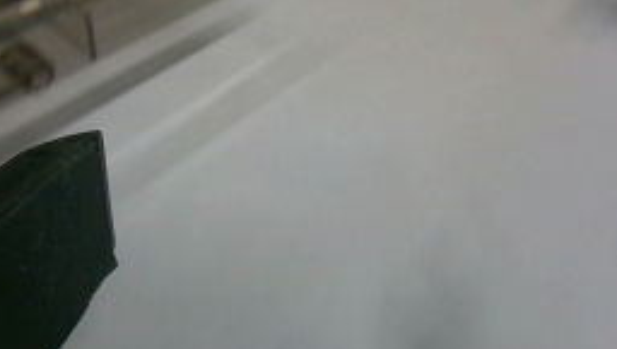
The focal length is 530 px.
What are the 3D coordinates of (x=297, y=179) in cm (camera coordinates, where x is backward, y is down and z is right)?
(-18.7, 0.1, -0.4)

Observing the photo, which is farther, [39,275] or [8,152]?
[8,152]

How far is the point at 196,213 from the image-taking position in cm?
17.3

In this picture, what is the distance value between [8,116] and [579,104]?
23.8 cm

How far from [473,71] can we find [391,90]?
0.046 metres

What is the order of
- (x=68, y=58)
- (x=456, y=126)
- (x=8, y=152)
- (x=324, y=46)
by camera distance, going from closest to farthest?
(x=68, y=58) → (x=8, y=152) → (x=456, y=126) → (x=324, y=46)

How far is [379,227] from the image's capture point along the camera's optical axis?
0.589 ft

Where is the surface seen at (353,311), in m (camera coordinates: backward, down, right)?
(-0.159, 0.041, 0.013)

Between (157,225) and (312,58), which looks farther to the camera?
(312,58)

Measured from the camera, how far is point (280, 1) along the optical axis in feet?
0.835

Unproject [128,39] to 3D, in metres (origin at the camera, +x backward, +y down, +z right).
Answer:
(-0.169, -0.044, -0.059)

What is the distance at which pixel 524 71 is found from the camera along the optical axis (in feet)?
0.810

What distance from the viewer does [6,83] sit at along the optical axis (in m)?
0.139

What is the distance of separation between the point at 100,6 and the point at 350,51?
0.120 m

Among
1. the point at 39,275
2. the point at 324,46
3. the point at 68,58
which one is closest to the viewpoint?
the point at 39,275

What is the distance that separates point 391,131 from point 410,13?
0.089m

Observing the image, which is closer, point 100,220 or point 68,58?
point 100,220

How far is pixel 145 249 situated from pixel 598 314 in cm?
14.5

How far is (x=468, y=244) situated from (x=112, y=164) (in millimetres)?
125

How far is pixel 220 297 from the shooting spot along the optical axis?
0.156 meters

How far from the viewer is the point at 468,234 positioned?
18.3 centimetres

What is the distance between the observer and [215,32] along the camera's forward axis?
9.14 inches

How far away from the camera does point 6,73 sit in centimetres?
13.7
